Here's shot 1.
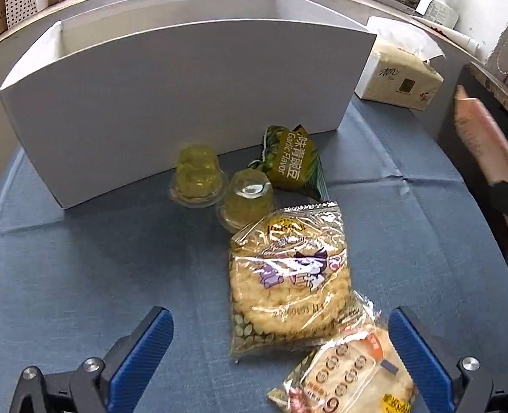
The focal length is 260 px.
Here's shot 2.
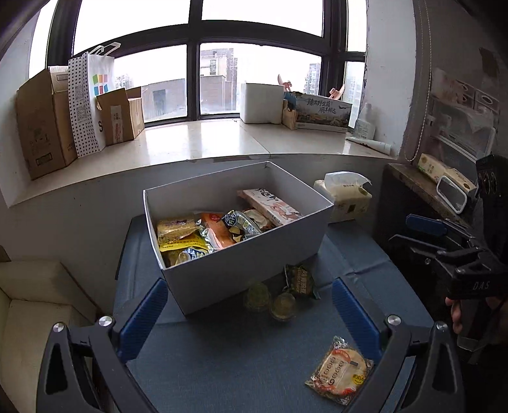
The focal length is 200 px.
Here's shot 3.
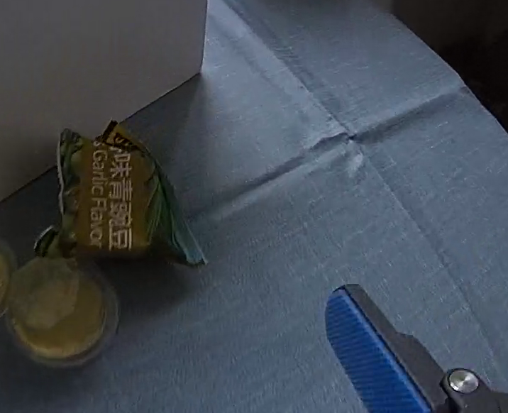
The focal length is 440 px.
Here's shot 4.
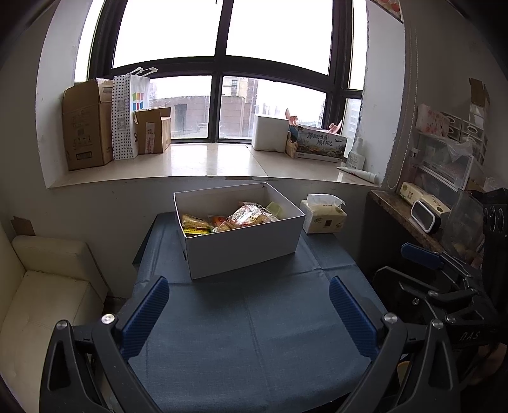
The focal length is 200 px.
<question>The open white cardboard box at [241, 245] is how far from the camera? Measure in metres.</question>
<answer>The depth of the open white cardboard box at [241, 245] is 0.420m.</answer>
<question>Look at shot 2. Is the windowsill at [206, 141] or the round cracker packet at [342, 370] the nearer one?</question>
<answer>Comparing the windowsill at [206, 141] with the round cracker packet at [342, 370], the nearer to the camera is the round cracker packet.</answer>
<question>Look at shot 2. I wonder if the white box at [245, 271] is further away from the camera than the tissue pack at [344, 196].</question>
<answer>no</answer>
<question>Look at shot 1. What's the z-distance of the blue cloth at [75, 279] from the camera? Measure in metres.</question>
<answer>The blue cloth at [75, 279] appears at a camera distance of 0.150m.</answer>
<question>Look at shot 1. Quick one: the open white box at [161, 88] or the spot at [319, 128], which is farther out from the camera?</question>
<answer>Depth comparison of the spot at [319, 128] and the open white box at [161, 88]: the farther is the spot at [319, 128].</answer>
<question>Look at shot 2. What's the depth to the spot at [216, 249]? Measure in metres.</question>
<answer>Seen from the camera, the spot at [216, 249] lies at a depth of 0.335m.</answer>
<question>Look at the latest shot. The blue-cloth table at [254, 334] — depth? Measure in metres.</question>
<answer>In camera coordinates, the blue-cloth table at [254, 334] has a depth of 0.322m.</answer>
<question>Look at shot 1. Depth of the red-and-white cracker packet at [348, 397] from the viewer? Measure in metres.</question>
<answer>The distance between the camera and the red-and-white cracker packet at [348, 397] comes out to 0.110m.</answer>
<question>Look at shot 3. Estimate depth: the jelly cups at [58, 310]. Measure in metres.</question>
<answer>From where the picture was taken, the jelly cups at [58, 310] are about 0.137m away.</answer>
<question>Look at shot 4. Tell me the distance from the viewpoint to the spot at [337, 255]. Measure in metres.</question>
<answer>The distance from the camera to the spot at [337, 255] is 0.533m.</answer>
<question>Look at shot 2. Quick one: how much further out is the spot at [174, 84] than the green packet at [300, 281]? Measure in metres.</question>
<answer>The extra depth of the spot at [174, 84] over the green packet at [300, 281] is 0.472m.</answer>
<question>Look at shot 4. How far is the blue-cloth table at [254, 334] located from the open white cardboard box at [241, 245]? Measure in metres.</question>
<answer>The actual distance between the blue-cloth table at [254, 334] and the open white cardboard box at [241, 245] is close to 0.189m.</answer>
